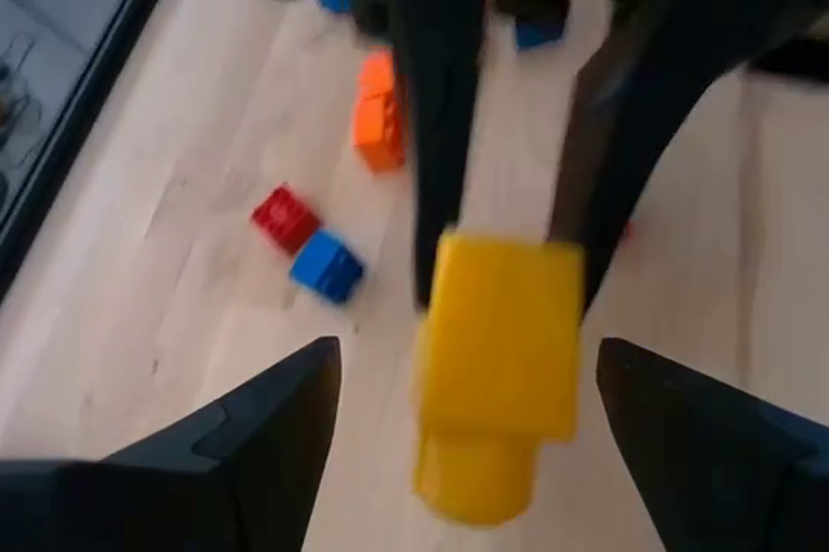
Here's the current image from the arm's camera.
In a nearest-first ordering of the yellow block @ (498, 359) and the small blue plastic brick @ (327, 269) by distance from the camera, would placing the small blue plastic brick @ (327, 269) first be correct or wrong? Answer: Wrong
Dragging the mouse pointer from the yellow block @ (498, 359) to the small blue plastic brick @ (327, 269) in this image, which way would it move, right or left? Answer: Left
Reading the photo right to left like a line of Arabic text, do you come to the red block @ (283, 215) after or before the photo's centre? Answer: After
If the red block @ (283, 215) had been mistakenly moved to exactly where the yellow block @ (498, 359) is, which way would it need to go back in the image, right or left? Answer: Left
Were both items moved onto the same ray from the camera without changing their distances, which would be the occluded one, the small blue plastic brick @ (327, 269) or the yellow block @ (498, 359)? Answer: The small blue plastic brick
